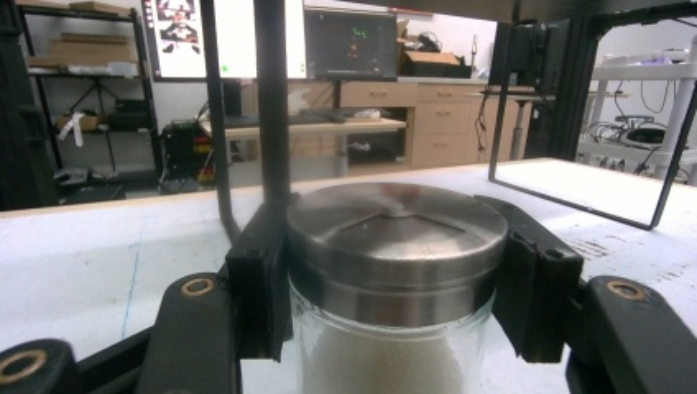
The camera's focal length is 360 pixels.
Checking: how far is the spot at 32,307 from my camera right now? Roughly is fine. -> approx. 0.2 m
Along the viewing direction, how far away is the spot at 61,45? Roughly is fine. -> approx. 2.3 m
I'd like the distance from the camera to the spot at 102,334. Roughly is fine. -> approx. 0.2 m
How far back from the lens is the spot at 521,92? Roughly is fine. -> approx. 1.9 m
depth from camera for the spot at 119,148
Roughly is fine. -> approx. 2.8 m
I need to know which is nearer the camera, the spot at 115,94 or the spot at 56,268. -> the spot at 56,268
